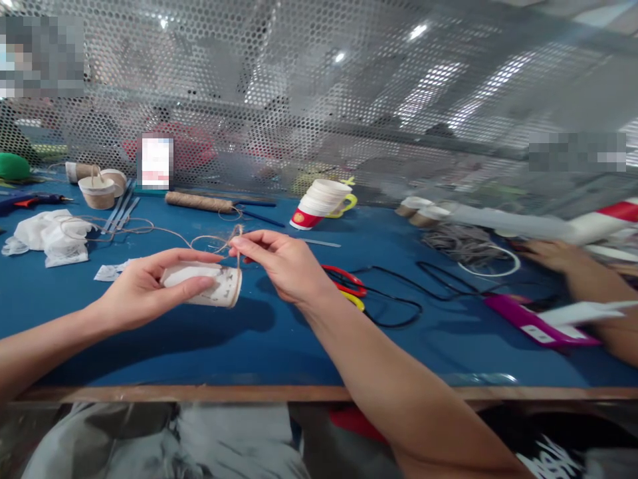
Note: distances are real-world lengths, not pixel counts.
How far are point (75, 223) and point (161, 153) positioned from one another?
366 mm

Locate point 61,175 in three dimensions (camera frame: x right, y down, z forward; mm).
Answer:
(-605, -227, 310)

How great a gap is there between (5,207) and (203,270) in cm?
42.8

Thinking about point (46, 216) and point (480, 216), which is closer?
point (46, 216)

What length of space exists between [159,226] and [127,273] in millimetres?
264

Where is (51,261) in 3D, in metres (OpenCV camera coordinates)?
(-0.344, 0.046, 0.165)

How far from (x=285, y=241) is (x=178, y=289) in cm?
12.9

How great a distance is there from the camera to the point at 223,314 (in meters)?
0.267

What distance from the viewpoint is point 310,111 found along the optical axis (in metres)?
2.703

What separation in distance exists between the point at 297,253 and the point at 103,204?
0.406m

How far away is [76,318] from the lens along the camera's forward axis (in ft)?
0.339

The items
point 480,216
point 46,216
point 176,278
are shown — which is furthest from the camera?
point 480,216

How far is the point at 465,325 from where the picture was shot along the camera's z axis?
0.486 meters

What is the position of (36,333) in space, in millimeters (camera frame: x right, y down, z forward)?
(-199, 102, 85)

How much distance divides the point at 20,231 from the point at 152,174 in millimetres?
373

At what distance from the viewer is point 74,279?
0.567ft

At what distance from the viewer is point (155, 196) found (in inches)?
16.46

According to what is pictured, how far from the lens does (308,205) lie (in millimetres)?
516

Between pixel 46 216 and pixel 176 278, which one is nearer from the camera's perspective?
pixel 176 278

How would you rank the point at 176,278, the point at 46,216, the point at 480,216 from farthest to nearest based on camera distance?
the point at 480,216
the point at 46,216
the point at 176,278

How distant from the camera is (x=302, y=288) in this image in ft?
0.703

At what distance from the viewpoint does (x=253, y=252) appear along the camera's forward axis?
0.218 m
